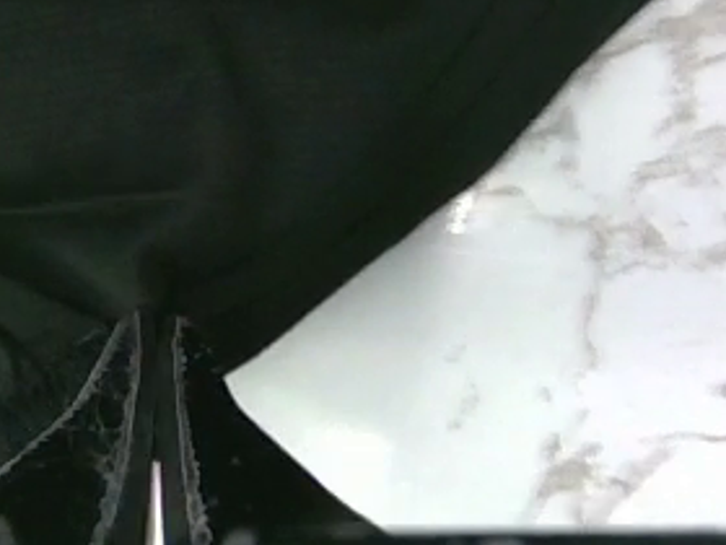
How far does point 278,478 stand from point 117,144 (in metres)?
0.07

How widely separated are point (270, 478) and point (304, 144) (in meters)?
0.07

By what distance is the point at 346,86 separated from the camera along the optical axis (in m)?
0.14

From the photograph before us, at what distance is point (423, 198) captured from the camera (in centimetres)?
15.0

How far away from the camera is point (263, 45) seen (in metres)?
0.14

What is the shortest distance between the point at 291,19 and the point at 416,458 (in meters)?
0.07

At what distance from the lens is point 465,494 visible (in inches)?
6.50

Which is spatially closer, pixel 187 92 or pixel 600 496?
pixel 187 92

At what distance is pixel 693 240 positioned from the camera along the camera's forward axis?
0.502 ft

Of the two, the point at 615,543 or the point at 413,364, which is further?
the point at 413,364

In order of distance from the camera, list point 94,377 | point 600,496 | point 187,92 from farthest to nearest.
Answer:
1. point 600,496
2. point 187,92
3. point 94,377

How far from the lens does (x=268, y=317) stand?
0.15 metres

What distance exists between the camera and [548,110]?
147 millimetres

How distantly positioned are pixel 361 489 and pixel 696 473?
4.9 cm

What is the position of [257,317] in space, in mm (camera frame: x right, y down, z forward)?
(-16, 7, 154)

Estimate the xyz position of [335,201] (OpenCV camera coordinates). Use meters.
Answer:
(-0.004, -0.010, 0.148)

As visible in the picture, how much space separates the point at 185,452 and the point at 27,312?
2.77 inches

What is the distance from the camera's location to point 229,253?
0.15 m

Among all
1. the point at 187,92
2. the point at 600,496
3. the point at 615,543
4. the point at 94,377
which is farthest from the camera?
the point at 600,496

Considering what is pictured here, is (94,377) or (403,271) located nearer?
(94,377)

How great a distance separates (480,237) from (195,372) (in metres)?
0.05

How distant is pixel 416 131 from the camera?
0.15 m

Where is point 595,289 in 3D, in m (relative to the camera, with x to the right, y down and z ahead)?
(0.033, 0.002, 0.155)
